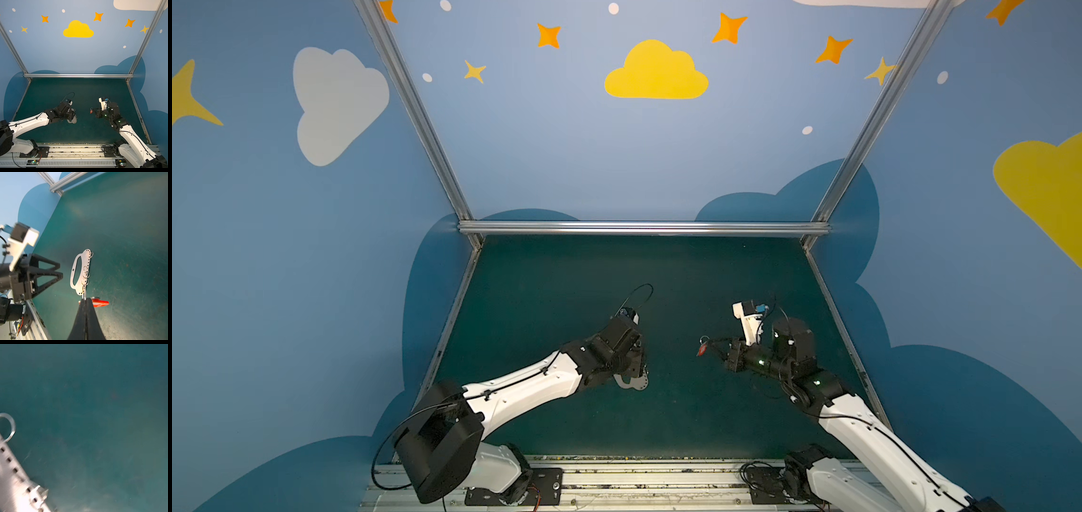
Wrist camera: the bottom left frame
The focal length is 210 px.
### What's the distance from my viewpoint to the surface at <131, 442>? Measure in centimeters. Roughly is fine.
I'd say 23 cm.

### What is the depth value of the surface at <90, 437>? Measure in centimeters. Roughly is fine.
Estimated at 21 cm.

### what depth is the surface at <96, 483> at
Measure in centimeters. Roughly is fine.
It's 21 cm away.

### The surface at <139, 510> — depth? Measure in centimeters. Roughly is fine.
The surface at <139, 510> sits about 22 cm away.

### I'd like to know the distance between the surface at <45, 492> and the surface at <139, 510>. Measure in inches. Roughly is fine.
It's about 4 in.

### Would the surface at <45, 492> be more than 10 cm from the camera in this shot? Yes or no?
Yes.

